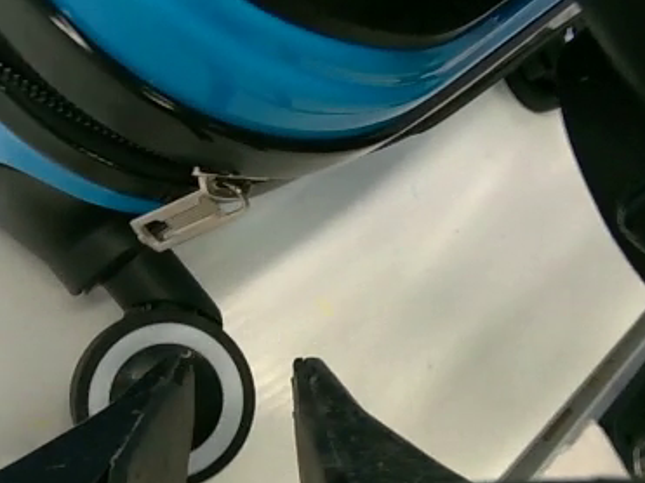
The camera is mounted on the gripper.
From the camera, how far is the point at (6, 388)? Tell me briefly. The point at (6, 388) lies at roughly 21.1 centimetres from the camera.
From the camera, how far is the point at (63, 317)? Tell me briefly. The point at (63, 317) lies at roughly 23.1 centimetres from the camera.
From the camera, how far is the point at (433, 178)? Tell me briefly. The point at (433, 178) lies at roughly 37.6 centimetres from the camera.
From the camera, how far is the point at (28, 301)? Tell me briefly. The point at (28, 301) lies at roughly 22.6 centimetres from the camera.
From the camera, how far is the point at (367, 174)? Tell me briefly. The point at (367, 174) lies at roughly 34.7 centimetres from the camera.
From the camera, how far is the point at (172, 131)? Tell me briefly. The point at (172, 131) lies at roughly 15.0 centimetres from the camera.
